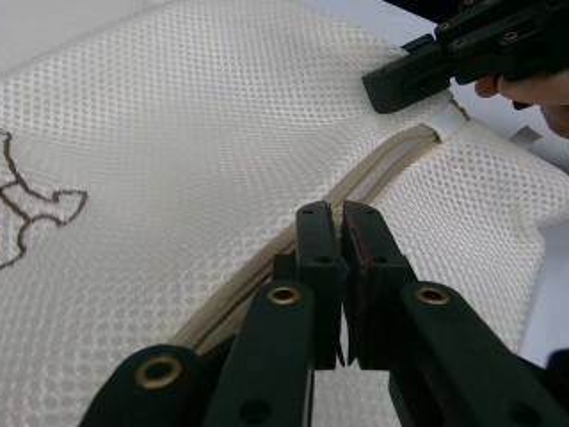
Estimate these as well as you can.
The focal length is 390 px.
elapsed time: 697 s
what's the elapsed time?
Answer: 697 s
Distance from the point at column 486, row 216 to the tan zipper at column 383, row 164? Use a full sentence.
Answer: The straight-line distance between the tan zipper at column 383, row 164 and the point at column 486, row 216 is 55 mm.
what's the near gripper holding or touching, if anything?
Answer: Looks like the zipper, possibly its pull
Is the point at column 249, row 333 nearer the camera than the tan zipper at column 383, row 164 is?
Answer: Yep
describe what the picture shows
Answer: Two dark grippers are working on a white mesh fabric item with a tan zipper, and some brown stitching shows at the left.
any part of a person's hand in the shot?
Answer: Yes, some fingers are visible at the upper right.
